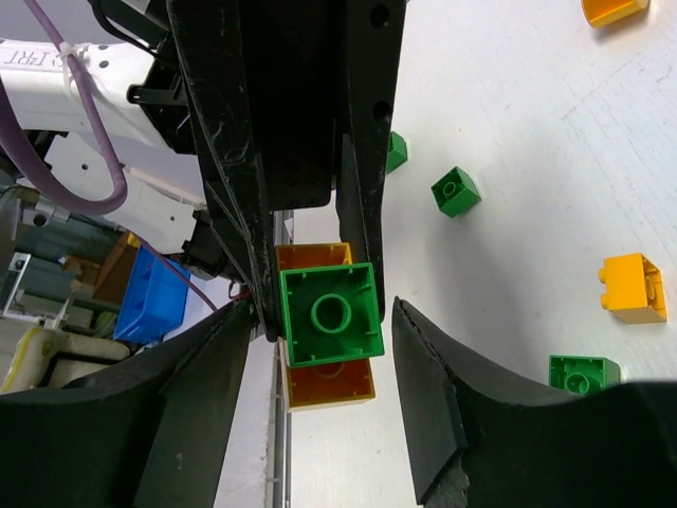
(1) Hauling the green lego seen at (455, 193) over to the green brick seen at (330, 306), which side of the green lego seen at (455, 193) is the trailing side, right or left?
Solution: right
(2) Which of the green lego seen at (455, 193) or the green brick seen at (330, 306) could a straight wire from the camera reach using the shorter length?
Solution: the green brick
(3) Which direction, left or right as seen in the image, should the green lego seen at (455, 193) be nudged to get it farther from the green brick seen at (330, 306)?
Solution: right
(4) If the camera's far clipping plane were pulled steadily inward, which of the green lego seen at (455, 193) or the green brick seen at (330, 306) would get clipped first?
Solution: the green lego
